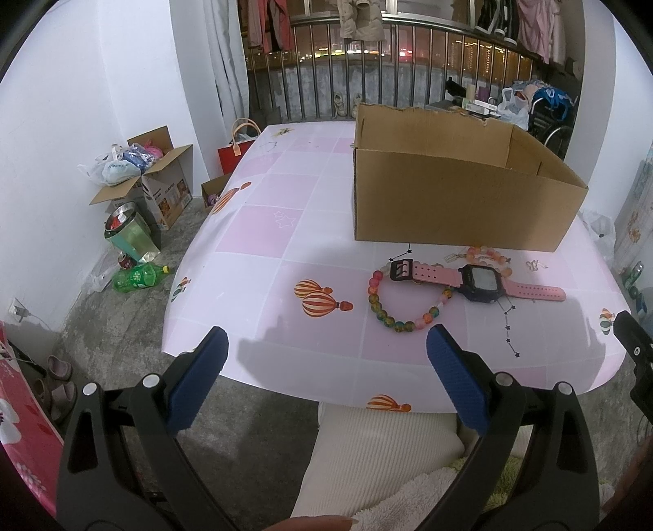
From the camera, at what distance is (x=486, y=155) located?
36.9cm

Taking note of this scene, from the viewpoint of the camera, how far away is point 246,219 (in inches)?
13.38

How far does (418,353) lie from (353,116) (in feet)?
7.952

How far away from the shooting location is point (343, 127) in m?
0.581

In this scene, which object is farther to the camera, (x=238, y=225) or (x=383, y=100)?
(x=383, y=100)

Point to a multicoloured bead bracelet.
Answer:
(392, 315)

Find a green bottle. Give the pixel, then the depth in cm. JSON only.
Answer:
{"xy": [139, 278], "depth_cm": 86.4}

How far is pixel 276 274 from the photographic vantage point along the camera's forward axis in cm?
26.7

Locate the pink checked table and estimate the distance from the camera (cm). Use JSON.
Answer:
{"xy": [261, 229], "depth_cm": 32.2}

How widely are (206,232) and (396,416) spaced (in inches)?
13.72

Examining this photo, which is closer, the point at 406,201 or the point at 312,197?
the point at 406,201

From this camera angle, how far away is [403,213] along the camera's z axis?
25.1 centimetres

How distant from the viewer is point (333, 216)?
1.072 ft

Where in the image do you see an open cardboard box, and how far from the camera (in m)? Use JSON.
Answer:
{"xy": [449, 196], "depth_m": 0.223}

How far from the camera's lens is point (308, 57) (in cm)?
172.3

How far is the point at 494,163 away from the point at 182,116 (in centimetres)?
128.4

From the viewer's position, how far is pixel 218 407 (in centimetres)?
62.0

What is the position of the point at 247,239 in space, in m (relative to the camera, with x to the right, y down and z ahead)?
(-0.103, -0.027, 0.310)

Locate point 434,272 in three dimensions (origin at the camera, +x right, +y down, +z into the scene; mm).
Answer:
(107, 12, 236)

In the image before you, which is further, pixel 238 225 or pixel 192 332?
pixel 238 225

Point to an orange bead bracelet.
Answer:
[490,255]

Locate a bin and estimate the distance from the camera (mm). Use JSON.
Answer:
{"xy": [127, 233], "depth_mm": 846}

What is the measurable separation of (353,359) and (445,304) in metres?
0.104
